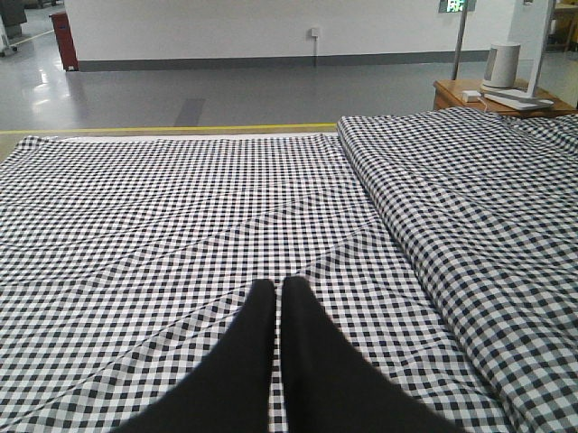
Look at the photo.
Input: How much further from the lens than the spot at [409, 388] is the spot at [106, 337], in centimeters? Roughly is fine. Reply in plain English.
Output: The depth gap between the spot at [409, 388] and the farther spot at [106, 337] is 10 centimeters.
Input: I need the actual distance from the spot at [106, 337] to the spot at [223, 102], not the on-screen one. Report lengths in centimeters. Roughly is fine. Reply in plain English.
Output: The spot at [223, 102] lies at a distance from the spot at [106, 337] of about 326 centimeters.
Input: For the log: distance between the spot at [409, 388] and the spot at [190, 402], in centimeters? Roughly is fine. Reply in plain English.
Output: Between the spot at [409, 388] and the spot at [190, 402], the distance is 63 centimeters.
